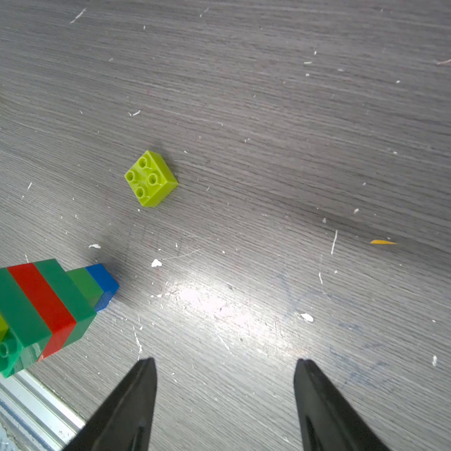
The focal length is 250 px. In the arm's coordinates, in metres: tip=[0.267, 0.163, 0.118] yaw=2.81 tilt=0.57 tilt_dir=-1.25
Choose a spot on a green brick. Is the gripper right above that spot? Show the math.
Green brick: pixel (51, 270)
Where the gripper would land: (284, 294)
Gap right in the picture ≈ -0.183 m
Gap up in the picture ≈ 0.014 m
Picture right, in the arm's axes = (cos(yaw), sin(yaw)) = (cos(2.81), sin(2.81)) = (-0.946, 0.326)
Picture up, in the arm's axes = (-sin(yaw), cos(yaw)) = (-0.326, -0.946)
Move = gap right × picture right + gap up × picture up = -0.183 × (-0.946, 0.326) + 0.014 × (-0.326, -0.946) = (0.169, -0.073) m
New position = tip + move = (0.267, 0.163) + (0.169, -0.073) = (0.436, 0.090) m
Distance to move = √(0.169² + (-0.073)²) = 0.184 m
Lined up (within 0.02 m)? 0.184 ≥ 0.02, so no
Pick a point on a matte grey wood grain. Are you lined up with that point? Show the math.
Matte grey wood grain: pixel (392, 144)
Where the gripper would land: (284, 294)
Gap right in the picture ≈ 0.071 m
Gap up in the picture ≈ 0.101 m
Picture right, in the arm's axes = (cos(yaw), sin(yaw)) = (cos(2.81), sin(2.81)) = (-0.946, 0.326)
Picture up, in the arm's axes = (-sin(yaw), cos(yaw)) = (-0.326, -0.946)
Move = gap right × picture right + gap up × picture up = 0.071 × (-0.946, 0.326) + 0.101 × (-0.326, -0.946) = (-0.100, -0.072) m
New position = tip + move = (0.267, 0.163) + (-0.100, -0.072) = (0.167, 0.091) m
Distance to move = √((-0.100)² + (-0.072)²) = 0.123 m
Lined up (within 0.02 m)? 0.123 ≥ 0.02, so no
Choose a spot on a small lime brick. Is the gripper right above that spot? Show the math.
Small lime brick: pixel (151, 180)
Where the gripper would land: (284, 294)
Gap right in the picture ≈ -0.107 m
Gap up in the picture ≈ 0.084 m
Picture right, in the arm's axes = (cos(yaw), sin(yaw)) = (cos(2.81), sin(2.81)) = (-0.946, 0.326)
Picture up, in the arm's axes = (-sin(yaw), cos(yaw)) = (-0.326, -0.946)
Move = gap right × picture right + gap up × picture up = -0.107 × (-0.946, 0.326) + 0.084 × (-0.326, -0.946) = (0.074, -0.114) m
New position = tip + move = (0.267, 0.163) + (0.074, -0.114) = (0.341, 0.049) m
Distance to move = √(0.074² + (-0.114)²) = 0.136 m
Lined up (within 0.02 m)? 0.136 ≥ 0.02, so no
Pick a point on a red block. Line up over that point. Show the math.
Red block: pixel (51, 309)
Where the gripper would land: (284, 294)
Gap right in the picture ≈ -0.161 m
Gap up in the picture ≈ -0.010 m
Picture right, in the arm's axes = (cos(yaw), sin(yaw)) = (cos(2.81), sin(2.81)) = (-0.946, 0.326)
Picture up, in the arm's axes = (-sin(yaw), cos(yaw)) = (-0.326, -0.946)
Move = gap right × picture right + gap up × picture up = -0.161 × (-0.946, 0.326) + (-0.010) × (-0.326, -0.946) = (0.156, -0.043) m
New position = tip + move = (0.267, 0.163) + (0.156, -0.043) = (0.423, 0.120) m
Distance to move = √(0.156² + (-0.043)²) = 0.162 m
Lined up before moving (within 0.02 m)? 0.162 ≥ 0.02, so no
